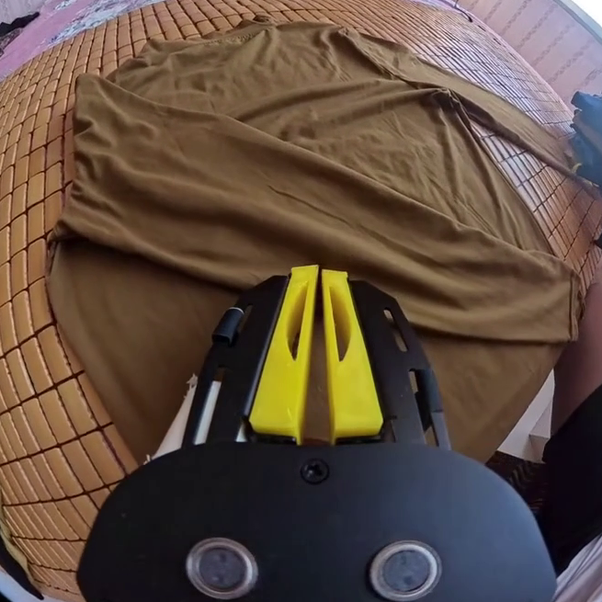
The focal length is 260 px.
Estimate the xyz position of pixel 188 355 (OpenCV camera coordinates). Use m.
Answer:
(-0.073, 0.036, 0.161)

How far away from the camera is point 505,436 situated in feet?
0.577

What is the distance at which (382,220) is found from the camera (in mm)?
192

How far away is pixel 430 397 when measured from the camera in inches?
2.73

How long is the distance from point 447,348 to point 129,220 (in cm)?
26.1

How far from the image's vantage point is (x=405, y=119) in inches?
8.99

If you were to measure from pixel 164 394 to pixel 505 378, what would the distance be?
0.883 ft

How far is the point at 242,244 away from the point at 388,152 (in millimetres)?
167

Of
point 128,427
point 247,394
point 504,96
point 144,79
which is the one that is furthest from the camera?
point 504,96

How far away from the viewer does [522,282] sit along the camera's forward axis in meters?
0.195

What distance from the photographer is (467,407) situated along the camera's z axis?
0.173 m

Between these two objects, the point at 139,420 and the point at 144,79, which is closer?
the point at 139,420

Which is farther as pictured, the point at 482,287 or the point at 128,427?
the point at 482,287

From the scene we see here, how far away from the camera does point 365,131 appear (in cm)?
21.7

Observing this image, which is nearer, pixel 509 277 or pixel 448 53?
pixel 509 277

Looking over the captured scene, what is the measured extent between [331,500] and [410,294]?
16.6cm

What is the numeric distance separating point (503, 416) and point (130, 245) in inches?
13.03

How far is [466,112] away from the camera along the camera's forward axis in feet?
0.796

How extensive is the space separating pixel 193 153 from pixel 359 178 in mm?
141

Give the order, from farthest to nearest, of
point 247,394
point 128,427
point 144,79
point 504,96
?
point 504,96, point 144,79, point 128,427, point 247,394

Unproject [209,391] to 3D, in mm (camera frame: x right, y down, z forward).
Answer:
(-27, 27, 72)

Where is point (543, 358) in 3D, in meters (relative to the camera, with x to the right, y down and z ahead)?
(0.241, 0.068, 0.187)

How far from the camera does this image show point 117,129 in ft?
0.560
